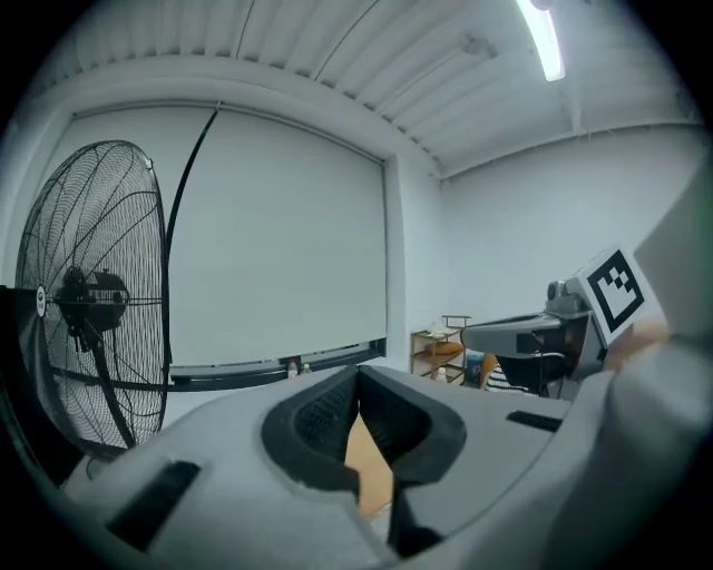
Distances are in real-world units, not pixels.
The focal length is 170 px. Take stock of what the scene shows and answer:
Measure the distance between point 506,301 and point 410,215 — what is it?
150.9 cm

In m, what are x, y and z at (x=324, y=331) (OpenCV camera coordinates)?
(-0.254, 0.358, 1.259)

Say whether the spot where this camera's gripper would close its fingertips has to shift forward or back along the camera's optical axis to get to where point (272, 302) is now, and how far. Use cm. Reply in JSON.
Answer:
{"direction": "forward", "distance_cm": 93.5}

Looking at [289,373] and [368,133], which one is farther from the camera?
[368,133]

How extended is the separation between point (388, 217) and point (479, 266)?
4.321ft

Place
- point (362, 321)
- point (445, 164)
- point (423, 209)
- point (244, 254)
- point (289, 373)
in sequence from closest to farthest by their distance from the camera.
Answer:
1. point (244, 254)
2. point (289, 373)
3. point (362, 321)
4. point (423, 209)
5. point (445, 164)

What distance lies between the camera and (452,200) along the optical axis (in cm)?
208.1

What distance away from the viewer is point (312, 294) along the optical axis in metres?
1.215

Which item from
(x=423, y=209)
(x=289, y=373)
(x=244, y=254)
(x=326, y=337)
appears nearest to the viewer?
(x=244, y=254)

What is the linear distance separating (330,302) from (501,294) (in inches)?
76.93

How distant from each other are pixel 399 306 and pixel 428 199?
141.4cm

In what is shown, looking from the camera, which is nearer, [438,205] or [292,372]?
[292,372]

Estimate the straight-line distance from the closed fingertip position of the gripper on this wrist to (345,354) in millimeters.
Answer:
1676

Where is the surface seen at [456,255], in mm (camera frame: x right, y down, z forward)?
(1338, -402, 2080)

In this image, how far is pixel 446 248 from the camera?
2.065m

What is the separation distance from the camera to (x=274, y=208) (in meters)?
1.061

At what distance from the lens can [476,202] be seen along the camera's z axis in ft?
6.032

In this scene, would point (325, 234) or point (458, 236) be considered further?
point (458, 236)

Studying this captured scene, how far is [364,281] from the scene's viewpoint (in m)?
1.512

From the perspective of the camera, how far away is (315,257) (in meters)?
1.242

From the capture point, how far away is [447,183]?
6.980ft

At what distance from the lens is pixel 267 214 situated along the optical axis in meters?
1.035

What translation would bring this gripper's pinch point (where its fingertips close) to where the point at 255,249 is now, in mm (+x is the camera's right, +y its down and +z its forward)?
(-674, -283, 880)

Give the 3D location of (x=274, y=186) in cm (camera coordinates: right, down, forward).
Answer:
(-60.5, -72.1, 105.3)

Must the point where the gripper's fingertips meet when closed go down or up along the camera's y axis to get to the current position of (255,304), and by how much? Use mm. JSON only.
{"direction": "down", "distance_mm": 72}

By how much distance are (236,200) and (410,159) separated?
6.385 ft

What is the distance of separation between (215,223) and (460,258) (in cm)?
256.9
